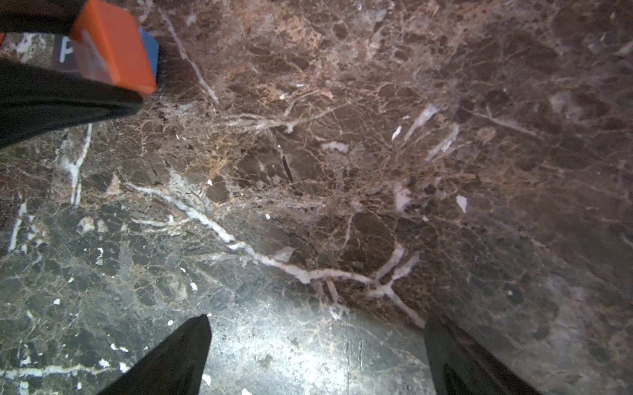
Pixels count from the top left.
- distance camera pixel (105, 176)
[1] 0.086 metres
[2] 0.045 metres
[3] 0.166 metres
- 3
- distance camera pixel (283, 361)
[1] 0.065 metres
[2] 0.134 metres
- 2
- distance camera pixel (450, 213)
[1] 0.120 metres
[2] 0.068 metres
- 1
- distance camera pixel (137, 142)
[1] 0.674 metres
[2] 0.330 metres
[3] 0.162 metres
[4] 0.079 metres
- 3
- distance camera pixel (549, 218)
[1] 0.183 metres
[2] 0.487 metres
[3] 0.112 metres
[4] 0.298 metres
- 3
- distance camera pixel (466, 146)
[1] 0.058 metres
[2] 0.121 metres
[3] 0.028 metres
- 2
